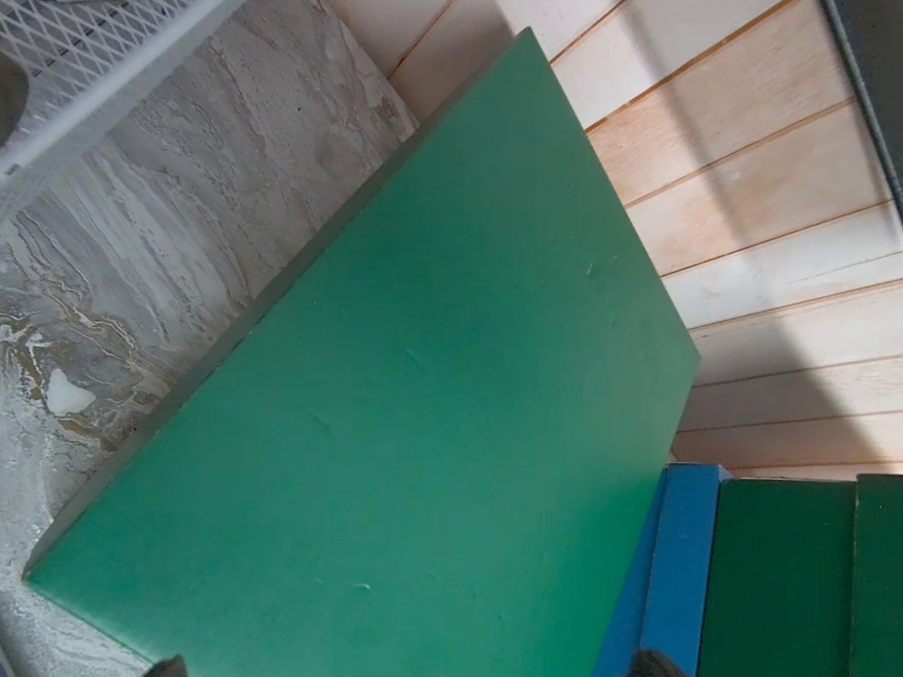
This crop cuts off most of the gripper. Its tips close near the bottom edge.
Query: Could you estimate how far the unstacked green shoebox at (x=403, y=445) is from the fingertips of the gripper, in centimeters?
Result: 11.1 cm away.
